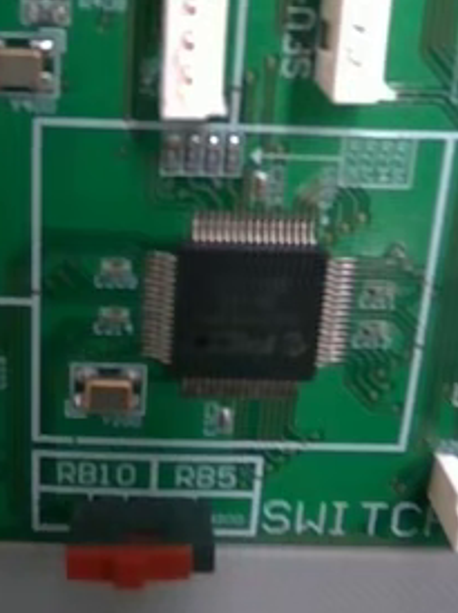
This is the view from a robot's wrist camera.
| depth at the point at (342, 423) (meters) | 0.066 |
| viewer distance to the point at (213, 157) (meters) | 0.056 |
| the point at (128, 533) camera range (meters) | 0.064 |
